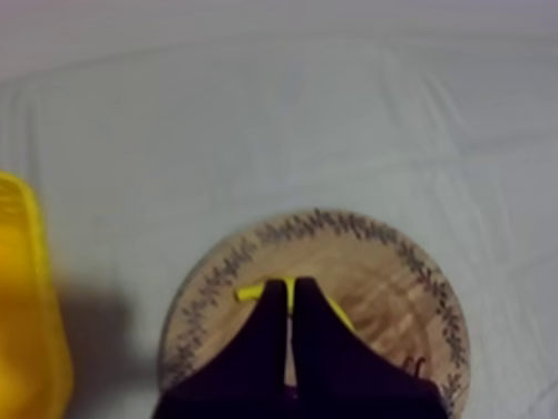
Between the point at (137, 32) and the point at (541, 70), the one lying at greater depth is the point at (541, 70).
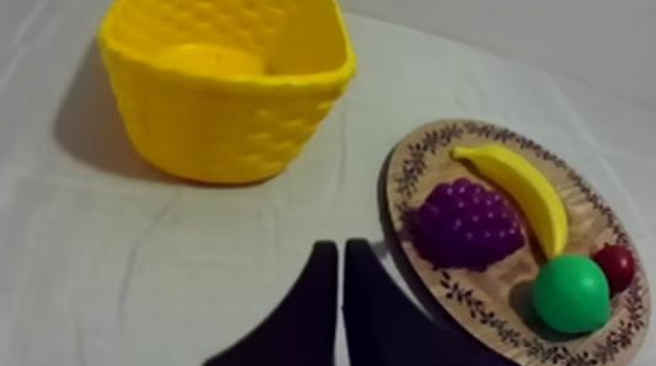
Between the point at (78, 93) and the point at (387, 28), the one lying at greater depth is the point at (387, 28).
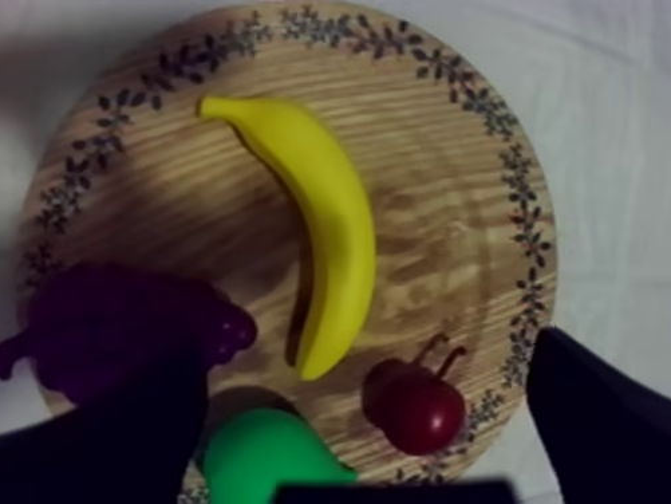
Between the point at (47, 349) and the point at (277, 448), the one lying at greater depth is the point at (277, 448).
